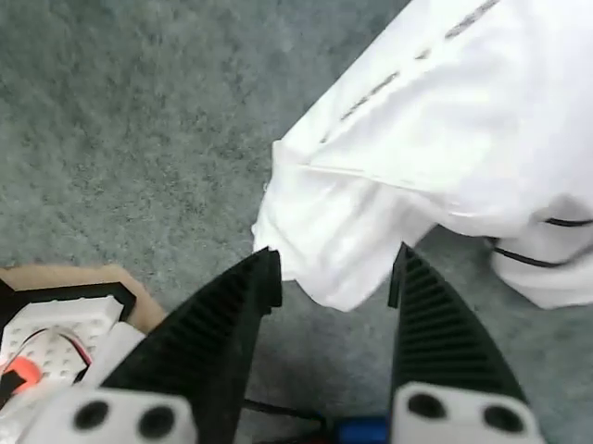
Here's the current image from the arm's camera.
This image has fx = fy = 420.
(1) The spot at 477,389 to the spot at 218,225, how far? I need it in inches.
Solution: 6.0
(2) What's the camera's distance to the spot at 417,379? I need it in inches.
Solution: 3.3
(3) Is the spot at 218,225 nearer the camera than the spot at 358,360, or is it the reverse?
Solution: spot at 218,225
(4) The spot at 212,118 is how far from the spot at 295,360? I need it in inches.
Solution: 5.7
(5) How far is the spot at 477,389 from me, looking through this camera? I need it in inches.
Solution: 3.1
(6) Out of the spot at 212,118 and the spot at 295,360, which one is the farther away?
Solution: spot at 295,360
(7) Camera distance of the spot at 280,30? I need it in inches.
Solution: 6.8
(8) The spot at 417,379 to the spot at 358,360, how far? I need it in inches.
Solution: 6.8
